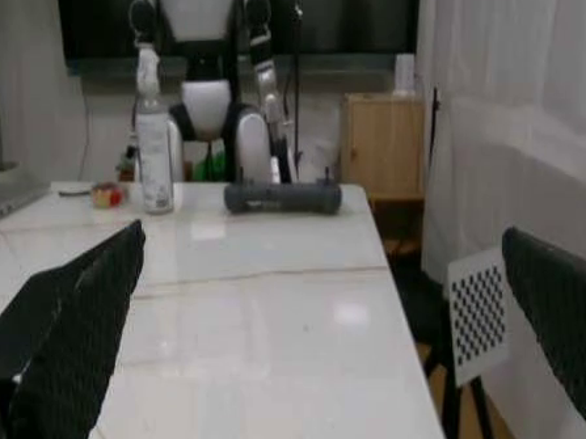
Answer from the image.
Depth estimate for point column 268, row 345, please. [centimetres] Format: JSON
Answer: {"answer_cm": 42.9}
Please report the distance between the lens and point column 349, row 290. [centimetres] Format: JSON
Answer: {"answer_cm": 52.6}
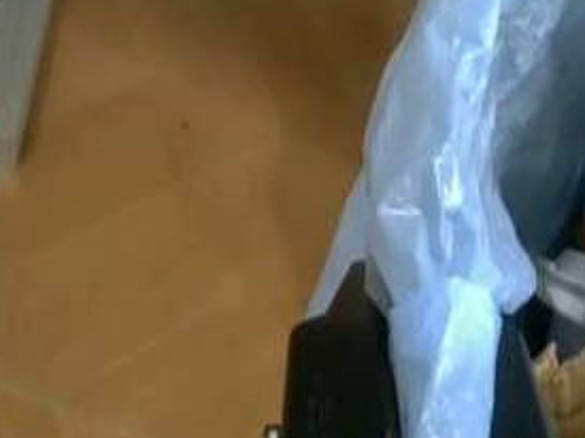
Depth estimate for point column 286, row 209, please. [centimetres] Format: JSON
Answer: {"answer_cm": 100.1}
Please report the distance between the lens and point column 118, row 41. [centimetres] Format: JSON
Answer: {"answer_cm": 102.0}
